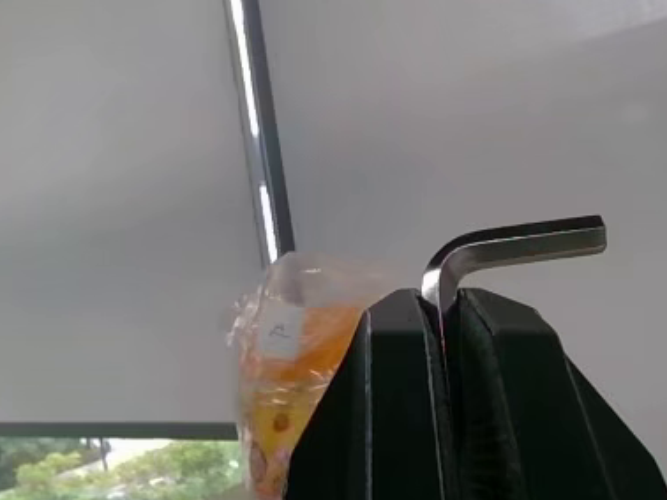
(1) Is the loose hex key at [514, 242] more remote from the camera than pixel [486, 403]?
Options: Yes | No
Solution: Yes
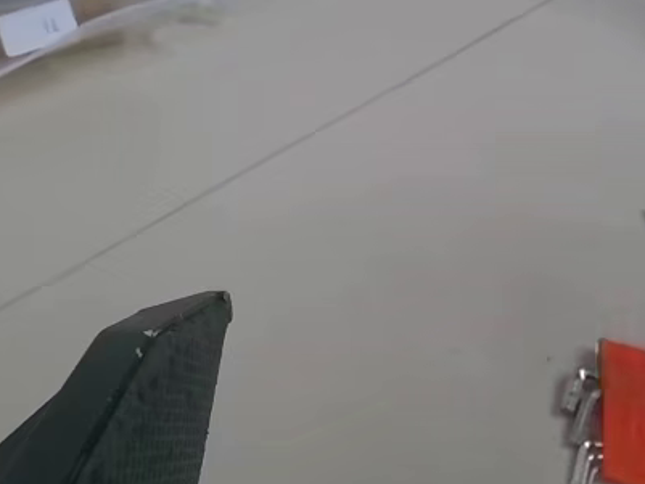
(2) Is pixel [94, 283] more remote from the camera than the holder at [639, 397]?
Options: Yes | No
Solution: Yes
